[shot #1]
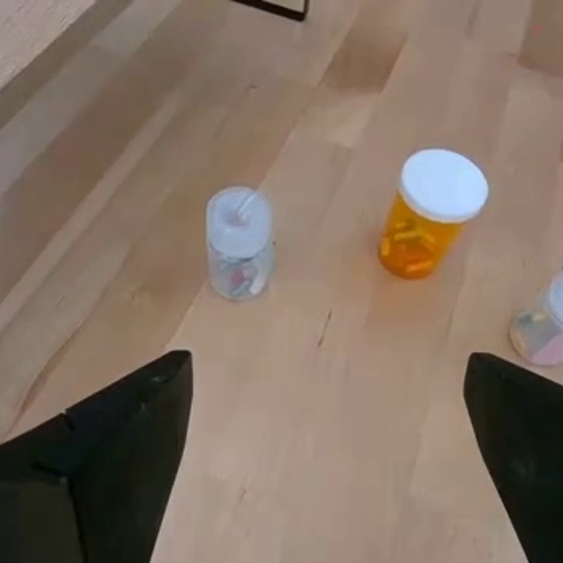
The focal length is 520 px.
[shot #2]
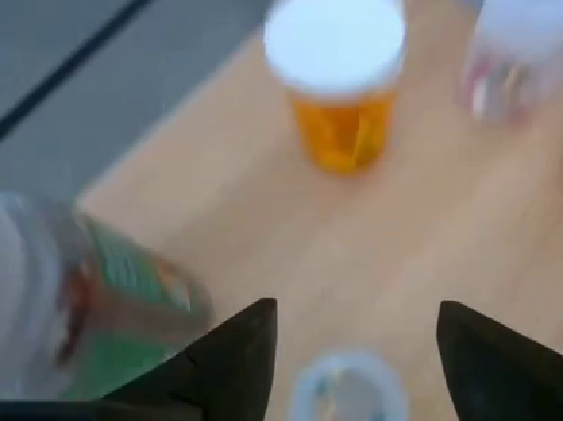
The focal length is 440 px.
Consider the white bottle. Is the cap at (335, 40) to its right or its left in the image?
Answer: Left.
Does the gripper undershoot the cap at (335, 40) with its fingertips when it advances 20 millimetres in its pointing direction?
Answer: Yes.
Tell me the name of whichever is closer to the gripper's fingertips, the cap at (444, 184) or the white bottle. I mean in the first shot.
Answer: The white bottle.
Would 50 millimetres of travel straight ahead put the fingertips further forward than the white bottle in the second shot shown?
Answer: No.
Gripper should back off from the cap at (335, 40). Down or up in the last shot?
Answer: Down.
